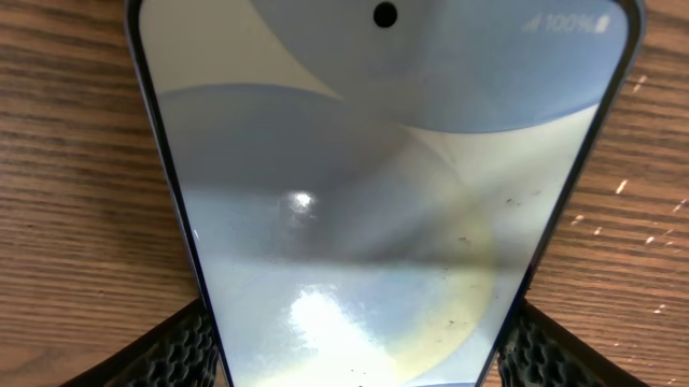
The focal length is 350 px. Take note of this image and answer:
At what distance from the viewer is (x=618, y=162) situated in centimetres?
7.2

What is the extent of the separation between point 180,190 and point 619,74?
8.5 cm

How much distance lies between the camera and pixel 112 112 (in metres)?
0.067

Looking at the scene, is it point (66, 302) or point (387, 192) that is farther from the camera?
point (66, 302)

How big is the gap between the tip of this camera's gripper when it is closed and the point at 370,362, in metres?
0.018

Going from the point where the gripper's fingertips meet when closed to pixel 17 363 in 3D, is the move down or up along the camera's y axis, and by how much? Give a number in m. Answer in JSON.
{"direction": "down", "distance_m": 0.023}

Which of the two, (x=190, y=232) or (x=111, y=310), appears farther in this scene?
(x=111, y=310)

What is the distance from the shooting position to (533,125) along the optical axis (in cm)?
6.4

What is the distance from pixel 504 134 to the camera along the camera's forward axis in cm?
6.5

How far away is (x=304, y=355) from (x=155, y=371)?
4.3cm

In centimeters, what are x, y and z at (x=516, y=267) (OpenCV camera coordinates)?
(4.0, 1.7, 8.1)

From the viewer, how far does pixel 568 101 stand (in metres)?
0.062

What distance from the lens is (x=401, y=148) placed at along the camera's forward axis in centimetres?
6.7

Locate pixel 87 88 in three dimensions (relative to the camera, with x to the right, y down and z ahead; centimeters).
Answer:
(-4.8, -2.0, 6.5)

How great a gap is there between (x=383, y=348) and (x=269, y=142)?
0.217 ft

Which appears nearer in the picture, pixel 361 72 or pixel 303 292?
pixel 361 72

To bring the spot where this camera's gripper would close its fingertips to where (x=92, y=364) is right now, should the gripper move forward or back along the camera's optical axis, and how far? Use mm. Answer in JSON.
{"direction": "forward", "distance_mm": 20}

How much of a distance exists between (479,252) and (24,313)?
12.8cm

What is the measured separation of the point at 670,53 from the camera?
60 mm

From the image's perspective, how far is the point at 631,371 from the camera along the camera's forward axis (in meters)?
0.113

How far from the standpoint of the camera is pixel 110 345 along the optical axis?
0.358 ft

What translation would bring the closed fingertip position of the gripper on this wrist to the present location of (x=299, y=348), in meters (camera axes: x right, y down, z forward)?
(-0.012, 0.010, 0.002)

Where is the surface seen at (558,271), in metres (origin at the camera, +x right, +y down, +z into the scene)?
(0.054, 0.020, 0.089)

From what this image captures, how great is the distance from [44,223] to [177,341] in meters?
0.044
